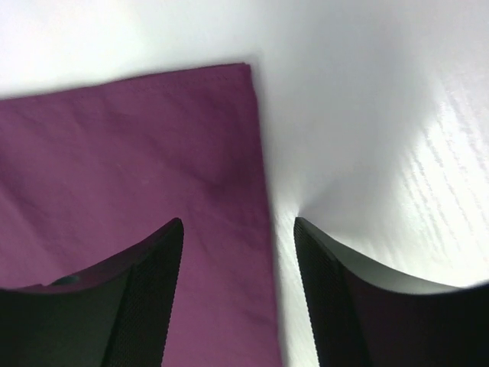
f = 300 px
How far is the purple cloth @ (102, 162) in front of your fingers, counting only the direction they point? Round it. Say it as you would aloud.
Five centimetres.

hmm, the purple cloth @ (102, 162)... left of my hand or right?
Left.

